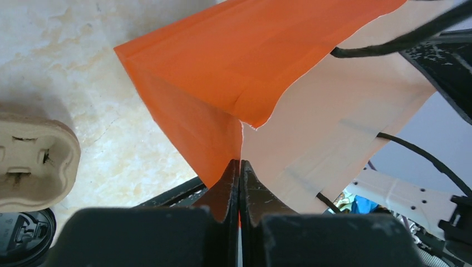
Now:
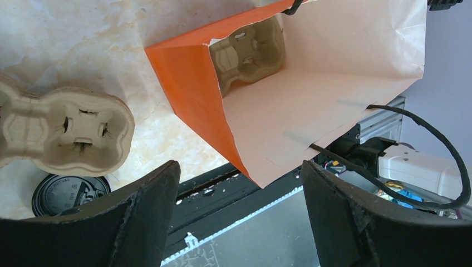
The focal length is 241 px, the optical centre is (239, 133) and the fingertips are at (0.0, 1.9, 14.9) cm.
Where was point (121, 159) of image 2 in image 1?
[65, 189]
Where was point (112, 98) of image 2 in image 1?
[52, 124]
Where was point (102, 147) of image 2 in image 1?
[43, 176]
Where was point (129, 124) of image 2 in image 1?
[74, 152]
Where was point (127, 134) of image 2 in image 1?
[71, 162]
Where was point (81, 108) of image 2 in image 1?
[14, 135]
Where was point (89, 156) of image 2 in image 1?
[26, 188]
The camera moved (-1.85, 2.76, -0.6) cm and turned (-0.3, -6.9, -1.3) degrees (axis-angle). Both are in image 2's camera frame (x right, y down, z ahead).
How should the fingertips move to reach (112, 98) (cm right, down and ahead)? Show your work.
Same point in image 1: (52, 124)
Lens distortion: small
With the camera's turn undone = (52, 124) rotated by (0.3, 6.9, 1.3) degrees = (95, 120)
Parallax in y = 120 − 98 = 22 px
Pixels from centre = 120 − 133 = -13 px
Depth = (focal length × move down − pixels from centre × move ahead) / parallax = (241 × 2.76 − (-13) × (-0.6)) / 22 = (665.16 − 7.8) / 22 = 657.36 / 22 = 29.9 cm
Right of the camera ≈ -15.9 cm
Down from the camera ≈ -4.4 cm
Offset = (right, down, depth) − fingertips = (-15.9, -4.4, 29.9) − (0.0, 1.9, 14.9) = (-15.9, -6.3, 15.0) cm
Is that point where the fingertips would close? no
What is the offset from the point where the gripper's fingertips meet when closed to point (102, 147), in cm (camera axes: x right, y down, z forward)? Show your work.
Same point in image 1: (43, 176)
Lens distortion: small
With the camera's turn undone = (43, 176) rotated by (0.3, 6.9, 1.3) degrees = (86, 167)
Parallax in y = 167 − 147 = 20 px
Pixels from centre = 167 − 133 = 34 px
Depth = (focal length × move down − pixels from centre × move ahead) / parallax = (241 × 2.76 − 34 × (-0.6)) / 20 = (665.16 − (-20.4)) / 20 = 685.56 / 20 = 34.3 cm
Right of the camera ≈ -19.8 cm
Down from the camera ≈ 2.0 cm
Offset = (right, down, depth) − fingertips = (-19.8, 2.0, 34.3) − (0.0, 1.9, 14.9) = (-19.8, 0.1, 19.4) cm
Is that point where the fingertips would close? no
